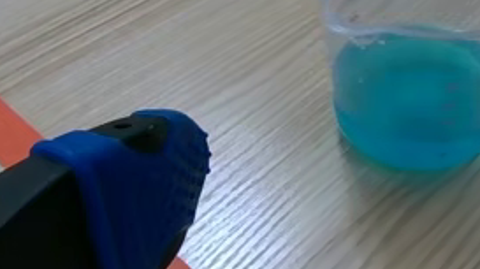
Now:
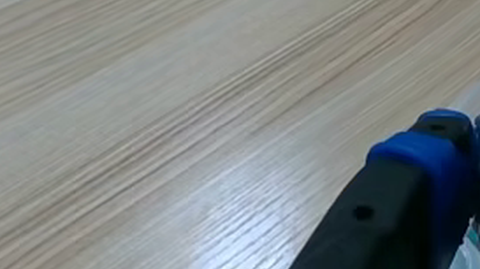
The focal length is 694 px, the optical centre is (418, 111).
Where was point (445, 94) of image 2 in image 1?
out of view
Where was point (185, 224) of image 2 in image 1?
[141, 50]
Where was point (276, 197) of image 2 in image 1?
[213, 33]
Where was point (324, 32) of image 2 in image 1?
out of view
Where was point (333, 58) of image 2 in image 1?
out of view
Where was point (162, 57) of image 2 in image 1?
out of view
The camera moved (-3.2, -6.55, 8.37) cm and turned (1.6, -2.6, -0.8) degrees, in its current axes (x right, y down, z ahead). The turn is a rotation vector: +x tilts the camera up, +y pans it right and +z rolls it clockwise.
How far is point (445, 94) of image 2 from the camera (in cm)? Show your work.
Match in image 1: out of view, so can't triangulate
Depth ≈ 32.4 cm
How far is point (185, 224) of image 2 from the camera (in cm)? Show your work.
Match in image 1: (141, 50)
Lens distortion: small
Corrected for the turn = (141, 50) rotated by (-1.6, 2.6, 0.8) degrees = (178, 67)
Parallax in y = 67 - 224 = -157 px
Pixels from centre = 67 - 111 = -44 px
Depth = (focal length * move down - pixels from centre * move ahead) / parallax = (694 * (-6.55) - (-44) * 8.37) / (-157) = (-4545.7 - (-368.28)) / (-157) = -4177.42 / (-157) = 26.6 cm
